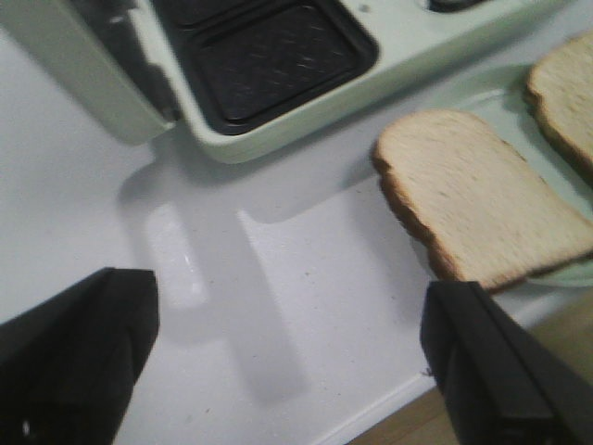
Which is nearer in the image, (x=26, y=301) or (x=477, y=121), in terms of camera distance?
(x=477, y=121)

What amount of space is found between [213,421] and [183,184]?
0.591ft

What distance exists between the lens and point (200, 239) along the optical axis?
0.344 m

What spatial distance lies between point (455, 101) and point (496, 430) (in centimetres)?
32.3

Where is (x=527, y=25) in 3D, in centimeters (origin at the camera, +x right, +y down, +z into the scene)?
(18.2, -13.9, 36.2)

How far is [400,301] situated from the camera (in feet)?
0.966

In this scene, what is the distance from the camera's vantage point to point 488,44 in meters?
0.362

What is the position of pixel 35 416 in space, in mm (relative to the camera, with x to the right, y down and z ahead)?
(-39, 32, 68)

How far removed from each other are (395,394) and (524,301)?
9.8cm

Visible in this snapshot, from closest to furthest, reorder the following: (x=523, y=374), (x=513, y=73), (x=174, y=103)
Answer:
(x=523, y=374)
(x=174, y=103)
(x=513, y=73)

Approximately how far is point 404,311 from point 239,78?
206mm

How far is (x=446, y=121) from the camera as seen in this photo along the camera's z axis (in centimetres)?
31.9

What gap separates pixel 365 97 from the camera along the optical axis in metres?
0.338

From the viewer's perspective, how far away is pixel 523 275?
0.254 m

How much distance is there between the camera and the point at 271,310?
1.005 feet

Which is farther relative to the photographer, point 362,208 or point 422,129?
point 362,208

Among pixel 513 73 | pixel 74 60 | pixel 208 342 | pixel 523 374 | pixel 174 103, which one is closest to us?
pixel 523 374

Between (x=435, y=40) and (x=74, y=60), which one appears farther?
(x=435, y=40)

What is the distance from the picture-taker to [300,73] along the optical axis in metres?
0.337

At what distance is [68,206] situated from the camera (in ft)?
1.254

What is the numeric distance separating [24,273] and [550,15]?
0.462 metres

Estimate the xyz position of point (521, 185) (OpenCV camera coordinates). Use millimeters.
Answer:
(141, -10, 288)

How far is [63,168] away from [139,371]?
0.363 m
